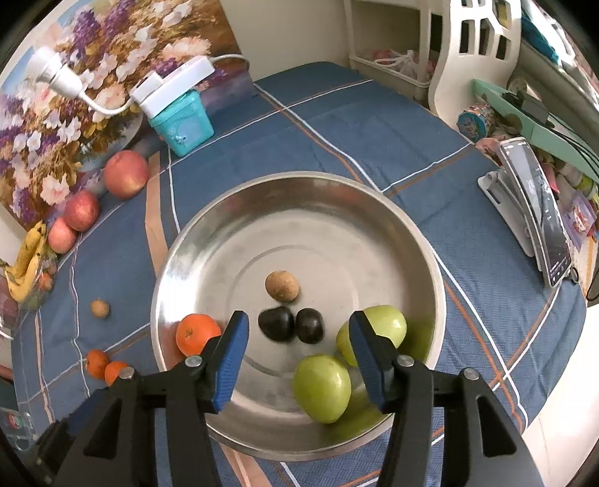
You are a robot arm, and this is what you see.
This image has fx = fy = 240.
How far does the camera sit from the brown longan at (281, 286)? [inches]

7.2

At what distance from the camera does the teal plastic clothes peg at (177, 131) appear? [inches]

No teal plastic clothes peg visible.

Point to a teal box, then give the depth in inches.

(182, 121), 11.2 inches

